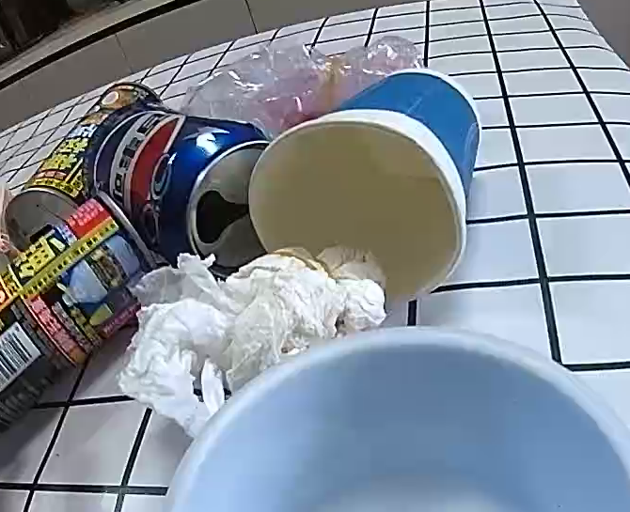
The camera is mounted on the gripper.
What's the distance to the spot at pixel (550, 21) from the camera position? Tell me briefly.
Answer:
Depth: 40.2cm.
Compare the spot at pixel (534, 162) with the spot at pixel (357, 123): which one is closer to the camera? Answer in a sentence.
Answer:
The spot at pixel (357, 123) is nearer the lens.
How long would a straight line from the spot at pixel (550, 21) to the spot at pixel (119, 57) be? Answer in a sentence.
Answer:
They're about 164.3cm apart.
